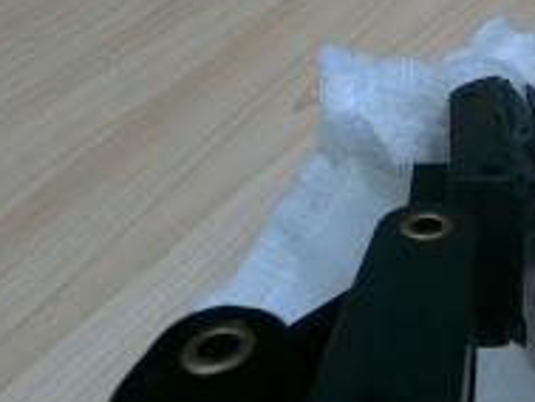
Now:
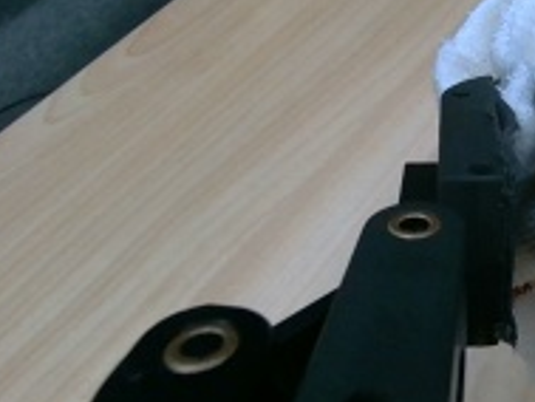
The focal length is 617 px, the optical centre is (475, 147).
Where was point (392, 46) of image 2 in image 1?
out of view
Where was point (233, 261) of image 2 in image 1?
[64, 176]
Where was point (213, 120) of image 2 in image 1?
[75, 10]
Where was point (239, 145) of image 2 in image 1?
[99, 41]
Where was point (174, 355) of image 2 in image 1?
on the gripper
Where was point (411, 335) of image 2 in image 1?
on the gripper
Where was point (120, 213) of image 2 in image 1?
out of view
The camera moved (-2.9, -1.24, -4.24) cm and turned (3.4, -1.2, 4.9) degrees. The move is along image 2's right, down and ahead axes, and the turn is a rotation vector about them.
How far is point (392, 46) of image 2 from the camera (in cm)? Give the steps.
In image 1: out of view, so can't triangulate
Estimated depth ≈ 28.8 cm
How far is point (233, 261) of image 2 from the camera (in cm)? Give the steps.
In image 1: (64, 176)
Lens distortion: small
Corrected for the turn = (64, 176) rotated by (-3.4, 1.2, -4.9) degrees = (85, 246)
Parallax in x = 85 − 233 = -148 px
Pixels from centre = 85 − 475 = -390 px
Depth = (focal length × move right − pixels from centre × move ahead) ÷ parallax = (617 × (-2.9) − (-390) × (-4.24)) ÷ (-148) = (-1789.3 − 1653.6) ÷ (-148) = -3442.9 ÷ (-148) = 23.3 cm
